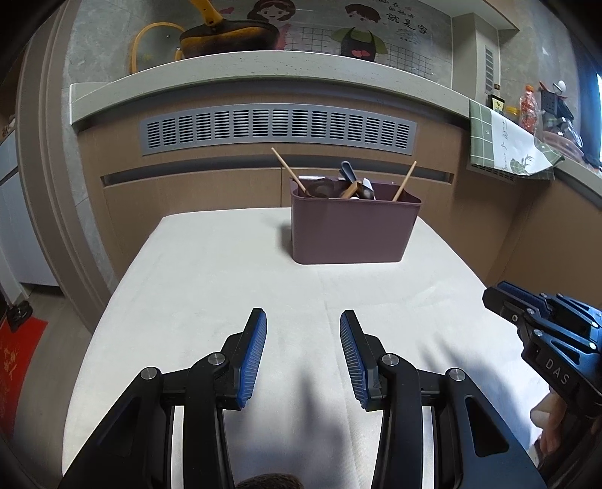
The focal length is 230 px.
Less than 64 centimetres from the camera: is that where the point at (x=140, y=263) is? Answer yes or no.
yes
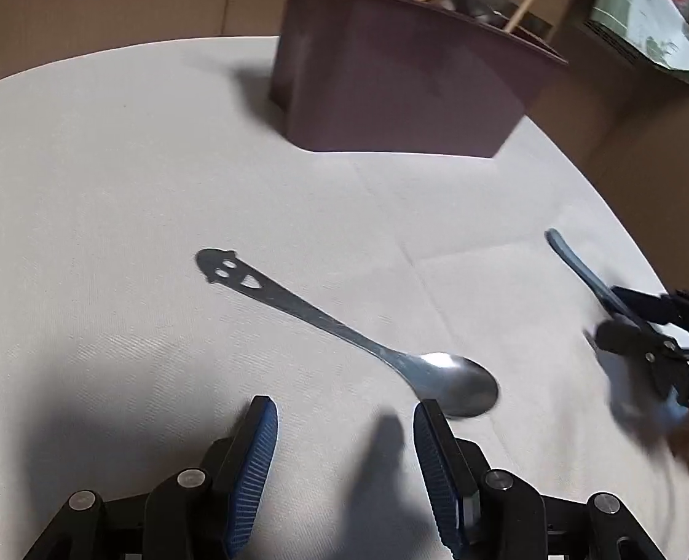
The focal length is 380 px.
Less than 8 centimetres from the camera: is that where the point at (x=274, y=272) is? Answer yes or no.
no
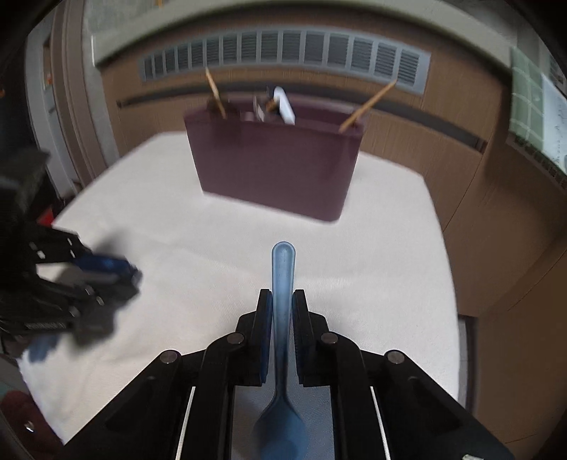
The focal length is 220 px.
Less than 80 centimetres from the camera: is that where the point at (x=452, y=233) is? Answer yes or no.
yes
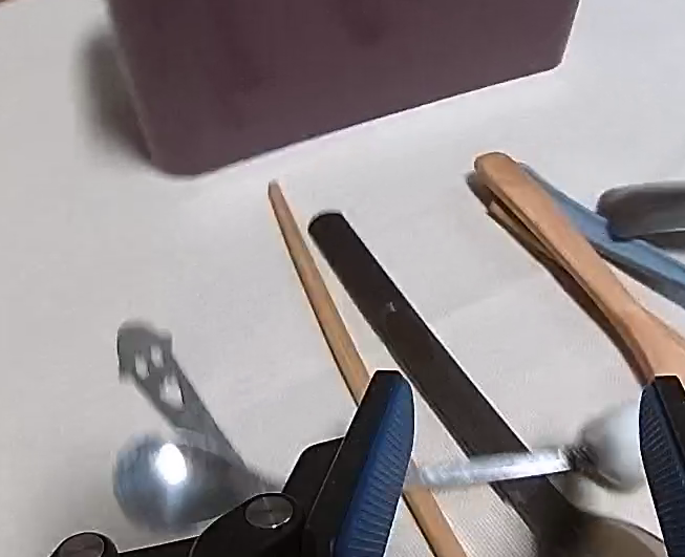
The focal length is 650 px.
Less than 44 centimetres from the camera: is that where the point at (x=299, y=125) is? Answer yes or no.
yes
